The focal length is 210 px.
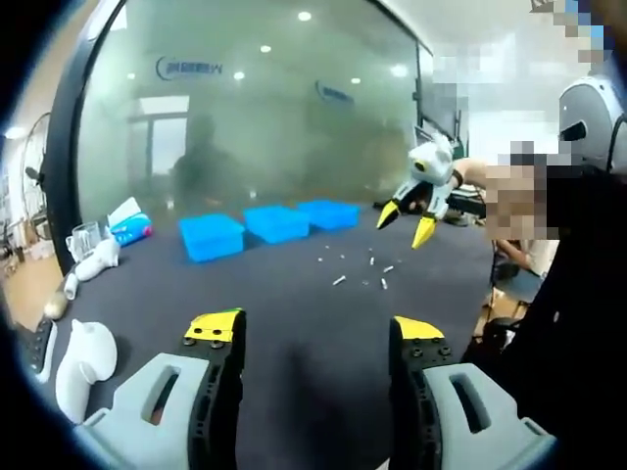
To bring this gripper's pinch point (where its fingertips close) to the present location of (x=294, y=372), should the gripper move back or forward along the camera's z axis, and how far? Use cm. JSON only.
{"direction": "forward", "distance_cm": 2.8}

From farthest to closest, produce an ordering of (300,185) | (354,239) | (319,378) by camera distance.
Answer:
(300,185) > (354,239) > (319,378)

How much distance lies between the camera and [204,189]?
59.0 centimetres

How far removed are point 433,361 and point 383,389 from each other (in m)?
0.111

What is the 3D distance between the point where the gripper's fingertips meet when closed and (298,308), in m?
0.133

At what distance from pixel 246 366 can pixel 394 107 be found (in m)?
1.405

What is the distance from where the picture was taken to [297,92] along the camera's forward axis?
2.284 feet

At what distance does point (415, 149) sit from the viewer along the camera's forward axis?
327 millimetres

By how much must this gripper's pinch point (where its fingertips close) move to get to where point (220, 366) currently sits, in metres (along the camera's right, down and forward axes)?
(-0.035, 0.002, -0.065)

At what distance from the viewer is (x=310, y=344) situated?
188 mm

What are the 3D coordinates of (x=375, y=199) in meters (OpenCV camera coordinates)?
(0.326, -0.167, 1.172)

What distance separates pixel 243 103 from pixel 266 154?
211mm

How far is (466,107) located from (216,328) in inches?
76.34

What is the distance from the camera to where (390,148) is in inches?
45.52

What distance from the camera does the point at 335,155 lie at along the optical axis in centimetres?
90.1

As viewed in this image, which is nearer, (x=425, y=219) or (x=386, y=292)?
(x=386, y=292)

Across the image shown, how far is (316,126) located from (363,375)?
33.73 inches

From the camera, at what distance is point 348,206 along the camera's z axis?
645 mm

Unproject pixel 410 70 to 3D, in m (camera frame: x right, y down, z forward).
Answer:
(0.702, -1.214, 1.136)

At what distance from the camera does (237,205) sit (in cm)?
68.1

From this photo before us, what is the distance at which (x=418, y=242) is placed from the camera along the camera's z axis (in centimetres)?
31.9

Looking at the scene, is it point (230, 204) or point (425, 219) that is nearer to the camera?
point (425, 219)

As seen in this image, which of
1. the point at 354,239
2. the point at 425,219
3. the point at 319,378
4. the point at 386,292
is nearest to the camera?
the point at 319,378

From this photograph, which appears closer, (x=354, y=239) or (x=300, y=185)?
(x=354, y=239)

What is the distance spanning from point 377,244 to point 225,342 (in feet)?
1.428

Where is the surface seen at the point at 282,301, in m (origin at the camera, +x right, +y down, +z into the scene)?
(-0.049, 0.096, 0.259)

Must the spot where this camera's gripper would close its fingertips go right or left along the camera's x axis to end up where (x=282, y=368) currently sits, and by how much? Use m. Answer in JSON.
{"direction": "left", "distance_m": 0.031}
